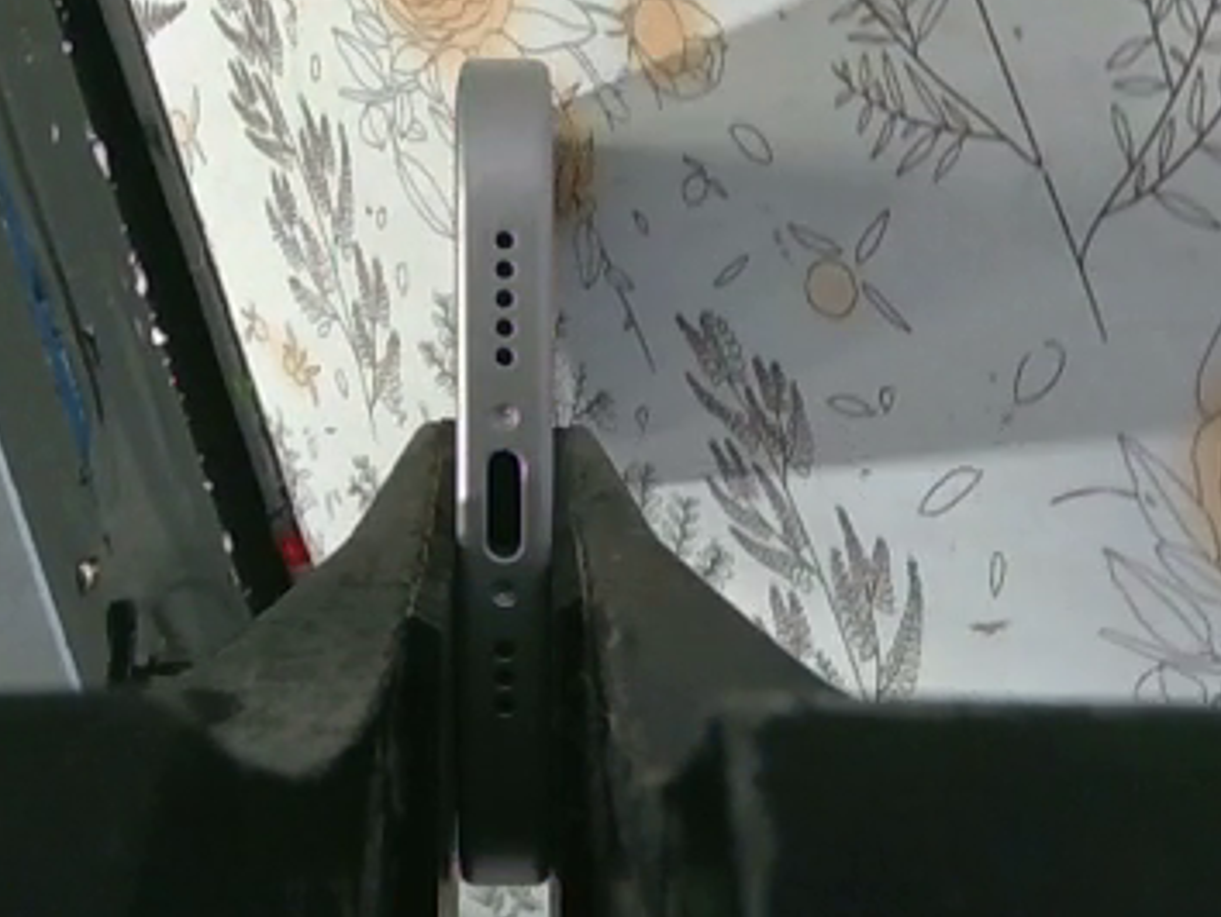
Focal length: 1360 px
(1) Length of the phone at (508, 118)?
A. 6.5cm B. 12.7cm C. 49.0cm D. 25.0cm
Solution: A
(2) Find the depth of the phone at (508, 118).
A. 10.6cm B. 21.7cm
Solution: A
